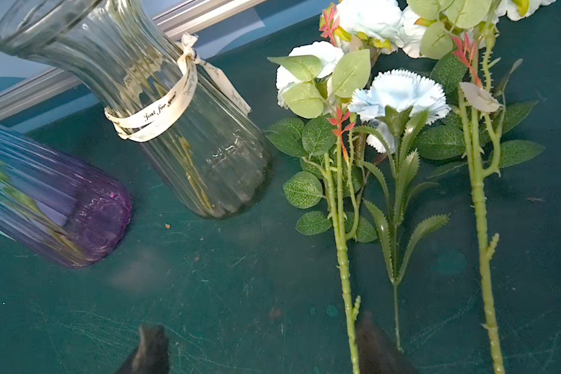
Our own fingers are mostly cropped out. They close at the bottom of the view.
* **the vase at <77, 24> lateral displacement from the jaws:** 10.1 cm left
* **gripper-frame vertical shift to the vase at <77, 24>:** 7.4 cm up
